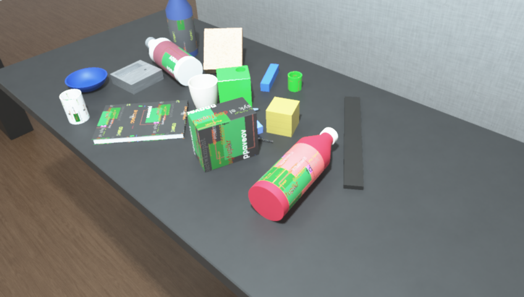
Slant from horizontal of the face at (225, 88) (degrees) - 90 degrees
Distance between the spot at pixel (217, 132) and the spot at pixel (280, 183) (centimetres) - 15 centimetres
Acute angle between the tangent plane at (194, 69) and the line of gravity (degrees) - 0 degrees
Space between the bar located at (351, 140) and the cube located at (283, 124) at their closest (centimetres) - 9 centimetres
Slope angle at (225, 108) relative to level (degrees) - 0 degrees
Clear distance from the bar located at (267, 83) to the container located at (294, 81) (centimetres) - 4 centimetres
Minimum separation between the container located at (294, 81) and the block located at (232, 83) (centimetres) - 9 centimetres
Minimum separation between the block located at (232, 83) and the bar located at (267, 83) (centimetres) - 3 centimetres
